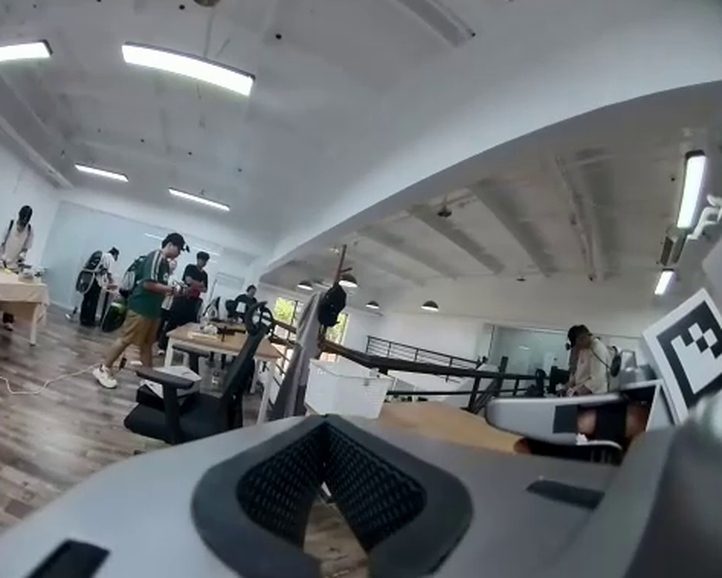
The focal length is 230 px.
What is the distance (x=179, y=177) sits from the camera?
12.481 feet

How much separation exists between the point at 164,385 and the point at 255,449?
97.1 centimetres

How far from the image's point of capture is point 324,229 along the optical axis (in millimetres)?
2567

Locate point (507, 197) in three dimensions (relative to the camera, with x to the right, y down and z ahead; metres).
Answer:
(2.243, -1.384, 3.187)

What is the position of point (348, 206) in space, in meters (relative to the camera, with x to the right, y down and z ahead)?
(-0.106, -0.810, 2.201)

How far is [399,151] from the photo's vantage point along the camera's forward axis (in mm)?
1733

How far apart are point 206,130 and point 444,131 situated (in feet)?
11.38

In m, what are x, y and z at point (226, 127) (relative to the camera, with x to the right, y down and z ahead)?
(-1.877, -2.455, 2.657)

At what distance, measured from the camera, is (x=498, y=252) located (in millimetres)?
5069

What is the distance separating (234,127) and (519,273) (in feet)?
22.96

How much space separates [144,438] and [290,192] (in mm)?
4618

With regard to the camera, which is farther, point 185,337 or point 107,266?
point 107,266

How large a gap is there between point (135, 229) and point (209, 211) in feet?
5.49

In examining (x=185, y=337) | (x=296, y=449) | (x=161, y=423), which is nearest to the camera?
(x=296, y=449)

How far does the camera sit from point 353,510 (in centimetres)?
7.2

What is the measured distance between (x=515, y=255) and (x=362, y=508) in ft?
20.16

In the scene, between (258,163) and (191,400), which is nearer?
(191,400)

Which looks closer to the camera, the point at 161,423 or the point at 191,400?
the point at 161,423

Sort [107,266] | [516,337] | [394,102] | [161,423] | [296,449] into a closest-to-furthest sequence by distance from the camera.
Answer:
1. [296,449]
2. [161,423]
3. [394,102]
4. [107,266]
5. [516,337]

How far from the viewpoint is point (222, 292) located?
4723mm

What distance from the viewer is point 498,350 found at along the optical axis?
6.11 metres

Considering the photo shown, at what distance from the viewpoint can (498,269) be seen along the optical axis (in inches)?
227.33

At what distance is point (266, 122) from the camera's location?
2.63 metres
